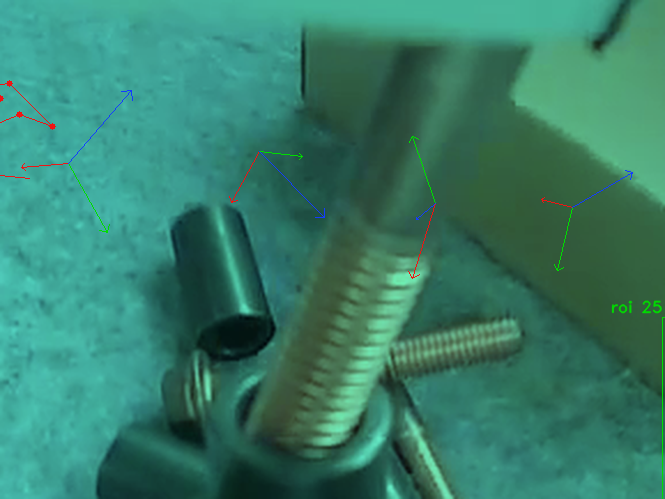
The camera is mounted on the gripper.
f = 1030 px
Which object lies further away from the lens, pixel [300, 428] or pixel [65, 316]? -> pixel [65, 316]
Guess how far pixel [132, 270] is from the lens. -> 24.7 cm
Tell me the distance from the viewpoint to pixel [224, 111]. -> 28.5 cm
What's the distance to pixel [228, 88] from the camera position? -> 29.1 cm
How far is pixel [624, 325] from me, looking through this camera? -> 22.6 cm
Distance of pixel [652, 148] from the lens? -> 27.7 cm
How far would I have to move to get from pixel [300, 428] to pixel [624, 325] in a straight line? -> 14.9 cm
